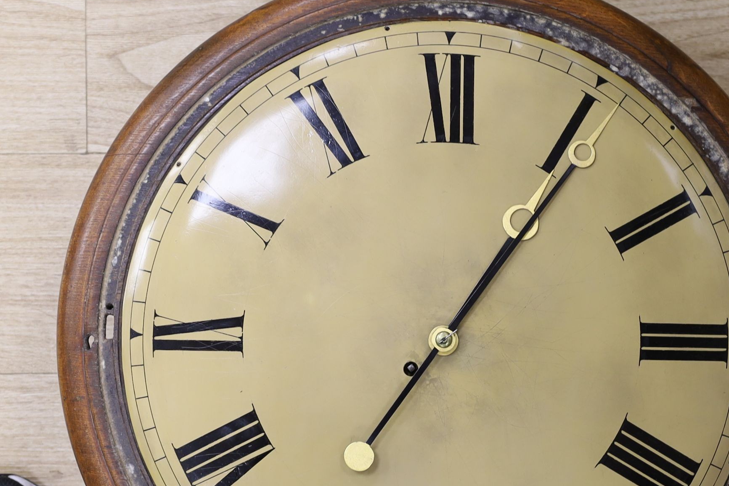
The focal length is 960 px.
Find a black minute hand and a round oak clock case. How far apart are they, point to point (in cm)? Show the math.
Black minute hand: pixel (492, 273), depth ~ 64.2 cm
Round oak clock case: pixel (275, 335), depth ~ 63.9 cm
Gap across the image ~ 15.0 cm
Depth gap = 64.2 - 63.9 = 0.3 cm
Total distance = sqrt(gap across the image**2 + depth gap**2) = sqrt(15.0**2 + 0.3**2) = 15.0 cm
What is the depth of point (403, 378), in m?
0.641
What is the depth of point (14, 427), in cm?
82.4
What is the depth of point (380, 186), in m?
0.642
